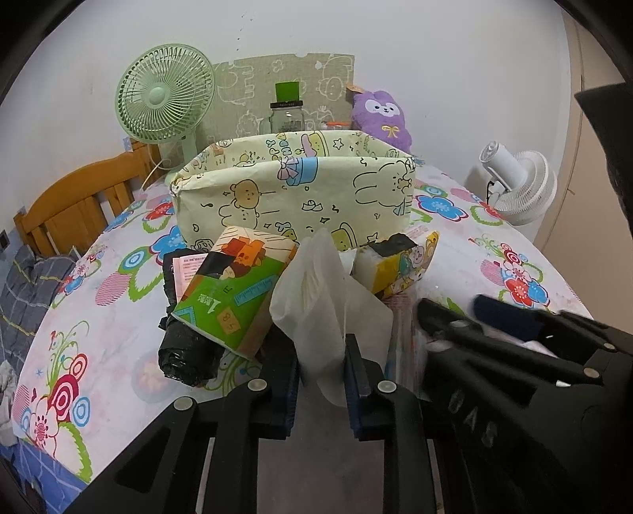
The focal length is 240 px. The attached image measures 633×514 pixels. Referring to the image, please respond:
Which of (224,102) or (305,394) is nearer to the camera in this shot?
(305,394)

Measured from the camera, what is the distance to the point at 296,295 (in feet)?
0.32

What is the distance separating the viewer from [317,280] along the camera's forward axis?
102 mm

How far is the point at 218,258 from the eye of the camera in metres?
0.14

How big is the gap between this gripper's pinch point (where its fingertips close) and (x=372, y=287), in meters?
0.05

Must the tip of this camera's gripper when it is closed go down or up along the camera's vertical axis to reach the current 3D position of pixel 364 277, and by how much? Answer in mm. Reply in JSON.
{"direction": "up", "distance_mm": 34}

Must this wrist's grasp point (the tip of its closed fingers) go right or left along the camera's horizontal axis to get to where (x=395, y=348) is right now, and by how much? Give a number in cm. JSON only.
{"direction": "right", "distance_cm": 5.2}

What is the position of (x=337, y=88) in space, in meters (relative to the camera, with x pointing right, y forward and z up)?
(0.048, 0.504, 0.498)

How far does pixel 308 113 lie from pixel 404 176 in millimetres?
523

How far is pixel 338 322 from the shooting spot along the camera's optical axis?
104mm

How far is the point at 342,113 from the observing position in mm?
553

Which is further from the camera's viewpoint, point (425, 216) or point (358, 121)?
point (358, 121)

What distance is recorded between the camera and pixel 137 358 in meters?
0.15

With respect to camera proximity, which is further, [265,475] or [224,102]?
[224,102]

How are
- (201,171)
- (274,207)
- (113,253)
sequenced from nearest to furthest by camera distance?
(274,207), (201,171), (113,253)

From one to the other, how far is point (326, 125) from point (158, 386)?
585 millimetres

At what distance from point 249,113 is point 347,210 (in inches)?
21.44

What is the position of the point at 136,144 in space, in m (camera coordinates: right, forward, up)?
(-0.505, 0.455, 0.365)

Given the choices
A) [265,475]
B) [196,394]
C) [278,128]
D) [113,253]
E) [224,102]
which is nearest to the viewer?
[265,475]

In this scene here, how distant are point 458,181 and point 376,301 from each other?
0.82 metres

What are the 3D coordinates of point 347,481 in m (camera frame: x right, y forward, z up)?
(0.015, 0.093, -0.107)

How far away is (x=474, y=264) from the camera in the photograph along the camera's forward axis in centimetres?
22.1

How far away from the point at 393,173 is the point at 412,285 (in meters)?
0.10

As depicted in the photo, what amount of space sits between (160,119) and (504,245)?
1.954 feet

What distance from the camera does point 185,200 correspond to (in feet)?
0.49

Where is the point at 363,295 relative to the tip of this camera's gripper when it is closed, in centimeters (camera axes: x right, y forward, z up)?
(2.6, 0.7, 2.4)

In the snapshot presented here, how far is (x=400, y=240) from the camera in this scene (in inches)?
6.50
